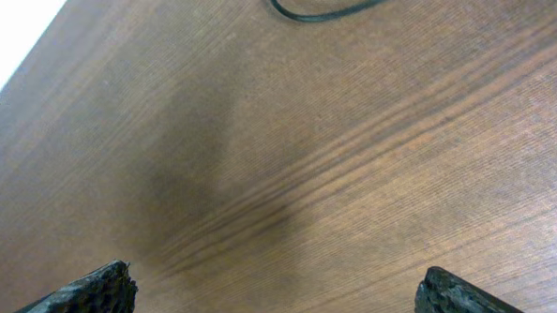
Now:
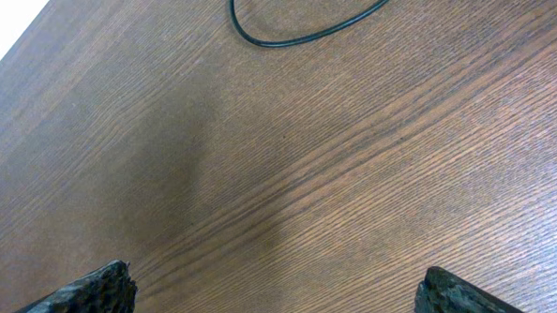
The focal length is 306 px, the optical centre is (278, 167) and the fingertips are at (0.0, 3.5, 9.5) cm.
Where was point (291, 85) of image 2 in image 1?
[327, 61]
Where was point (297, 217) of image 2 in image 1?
[328, 199]
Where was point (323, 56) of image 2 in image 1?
[364, 30]
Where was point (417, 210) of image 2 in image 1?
[460, 194]
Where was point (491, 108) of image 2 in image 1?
[553, 85]
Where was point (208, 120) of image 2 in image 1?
[240, 97]
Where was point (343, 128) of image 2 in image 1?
[382, 107]
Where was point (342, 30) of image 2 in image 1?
[386, 1]
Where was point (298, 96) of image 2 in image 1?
[334, 72]
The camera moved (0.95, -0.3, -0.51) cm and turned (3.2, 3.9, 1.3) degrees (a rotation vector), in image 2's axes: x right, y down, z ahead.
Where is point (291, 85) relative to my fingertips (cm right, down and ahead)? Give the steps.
Same point in image 1: (327, 61)
Lens distortion: small
Corrected for the turn = (327, 61) rotated by (-3.2, -3.9, -1.3) degrees = (303, 80)
Shift in x = 303 - 291 = 12 px
Pixels from centre = 303 - 278 = 25 px
Depth = (focal length * move right - pixels from centre * move ahead) / shift = (306 * 0.95 - 25 * (-0.51)) / 12 = (290.7 - (-12.75)) / 12 = 303.45 / 12 = 25.3 cm
Right of the camera = (x - centre x) * depth / focal length = (291 - 278) * 25.3 / 306 = 1.1 cm
Down from the camera = (y - centre y) * depth / focal length = (85 - 167) * 25.3 / 306 = -6.8 cm
From the fingertips = (right, down, depth) - fingertips = (1.1, -6.8, 25.3) - (0.0, 3.5, 9.5) = (1.1, -10.3, 15.8) cm
Between the fingers? no
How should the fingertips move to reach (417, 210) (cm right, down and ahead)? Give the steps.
Same point in image 1: (460, 194)
Lens distortion: small
Corrected for the turn = (460, 194) rotated by (-3.2, -3.9, -1.3) degrees = (435, 206)
Shift in x = 435 - 417 = 18 px
Pixels from centre = 435 - 278 = 157 px
Depth = (focal length * move right - pixels from centre * move ahead) / shift = (306 * 0.95 - 157 * (-0.51)) / 18 = (290.7 - (-80.07)) / 18 = 370.77 / 18 = 20.6 cm
Right of the camera = (x - centre x) * depth / focal length = (417 - 278) * 20.6 / 306 = 9.4 cm
Down from the camera = (y - centre y) * depth / focal length = (210 - 167) * 20.6 / 306 = 2.9 cm
From the fingertips = (right, down, depth) - fingertips = (9.4, 2.9, 20.6) - (0.0, 3.5, 9.5) = (9.4, -0.6, 11.1) cm
Between the fingers? no
